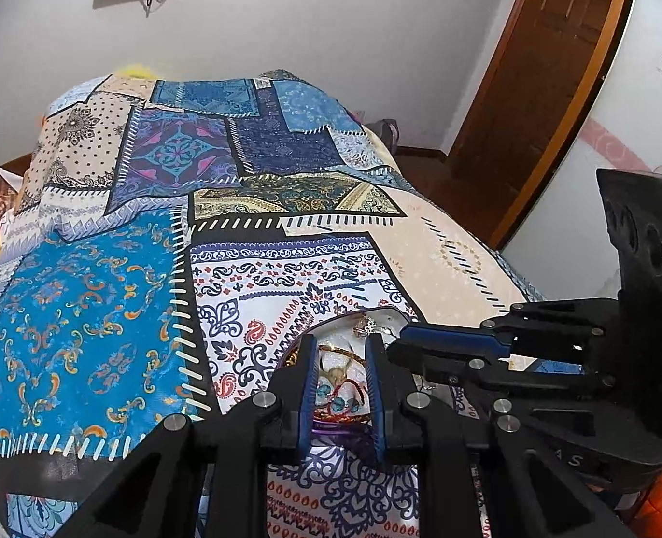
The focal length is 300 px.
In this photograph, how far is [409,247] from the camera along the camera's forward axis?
30.2cm

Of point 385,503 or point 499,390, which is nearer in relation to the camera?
point 499,390

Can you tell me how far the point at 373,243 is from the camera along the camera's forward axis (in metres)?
0.285

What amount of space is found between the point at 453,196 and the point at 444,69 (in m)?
0.865

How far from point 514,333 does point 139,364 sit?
0.217m

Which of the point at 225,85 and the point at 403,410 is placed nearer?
the point at 403,410

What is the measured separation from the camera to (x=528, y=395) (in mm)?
88

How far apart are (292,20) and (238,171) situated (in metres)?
1.132

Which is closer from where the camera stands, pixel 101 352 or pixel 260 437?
pixel 260 437

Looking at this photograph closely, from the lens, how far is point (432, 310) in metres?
0.244

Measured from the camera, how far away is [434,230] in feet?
1.119

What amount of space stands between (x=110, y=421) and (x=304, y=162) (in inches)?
18.71

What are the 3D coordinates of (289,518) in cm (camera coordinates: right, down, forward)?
(-2.3, 13.0, 11.3)

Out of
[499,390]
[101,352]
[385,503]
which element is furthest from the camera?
[101,352]

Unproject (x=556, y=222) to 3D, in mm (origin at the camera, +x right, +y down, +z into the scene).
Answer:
(882, -183, 914)

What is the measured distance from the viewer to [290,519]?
0.369 ft

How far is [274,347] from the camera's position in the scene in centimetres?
17.9

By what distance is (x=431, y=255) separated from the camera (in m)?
0.303

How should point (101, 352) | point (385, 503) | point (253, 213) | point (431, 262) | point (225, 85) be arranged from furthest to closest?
point (225, 85)
point (431, 262)
point (253, 213)
point (101, 352)
point (385, 503)

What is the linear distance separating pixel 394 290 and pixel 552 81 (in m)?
1.841

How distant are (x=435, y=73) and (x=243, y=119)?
1550mm

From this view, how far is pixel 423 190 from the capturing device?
5.596 feet

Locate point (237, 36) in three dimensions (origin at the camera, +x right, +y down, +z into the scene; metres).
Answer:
(-0.418, -1.002, 0.949)
